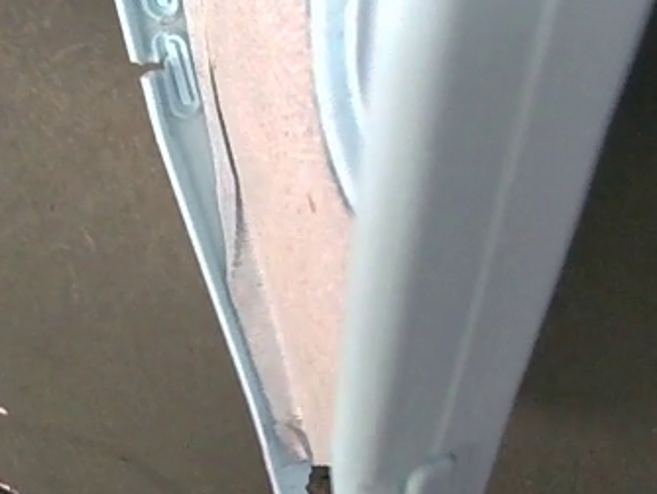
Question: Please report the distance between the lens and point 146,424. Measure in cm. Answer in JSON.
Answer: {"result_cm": 20.5}

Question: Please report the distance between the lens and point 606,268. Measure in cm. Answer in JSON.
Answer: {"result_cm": 15.0}

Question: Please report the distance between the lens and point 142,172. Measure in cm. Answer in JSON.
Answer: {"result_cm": 17.5}

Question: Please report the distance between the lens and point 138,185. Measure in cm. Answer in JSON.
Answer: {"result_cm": 17.6}

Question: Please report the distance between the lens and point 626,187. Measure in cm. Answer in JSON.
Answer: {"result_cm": 14.2}

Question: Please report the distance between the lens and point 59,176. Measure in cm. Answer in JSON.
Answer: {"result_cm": 18.2}

